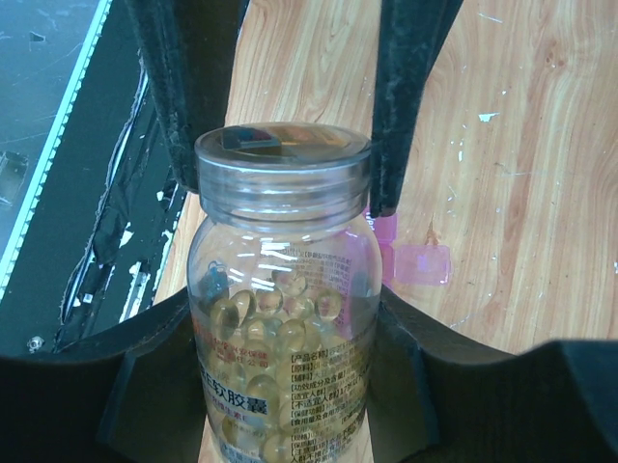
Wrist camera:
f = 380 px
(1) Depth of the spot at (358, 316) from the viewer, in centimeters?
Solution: 8.6cm
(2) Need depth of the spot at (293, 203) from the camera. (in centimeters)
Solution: 7.0cm
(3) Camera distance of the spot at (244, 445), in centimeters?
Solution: 9.3cm
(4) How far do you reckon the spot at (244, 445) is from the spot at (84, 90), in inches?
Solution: 13.2in
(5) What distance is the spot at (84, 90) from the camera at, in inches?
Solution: 12.6in
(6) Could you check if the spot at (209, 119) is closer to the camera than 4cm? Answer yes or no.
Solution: no
